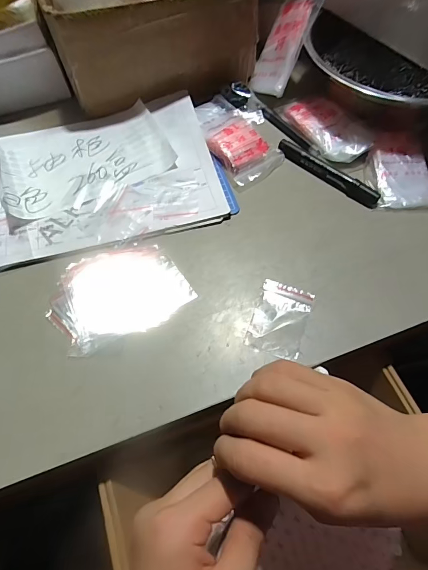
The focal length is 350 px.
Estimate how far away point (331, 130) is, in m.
0.418
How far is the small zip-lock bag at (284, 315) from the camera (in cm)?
31.9
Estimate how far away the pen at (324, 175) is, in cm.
40.1
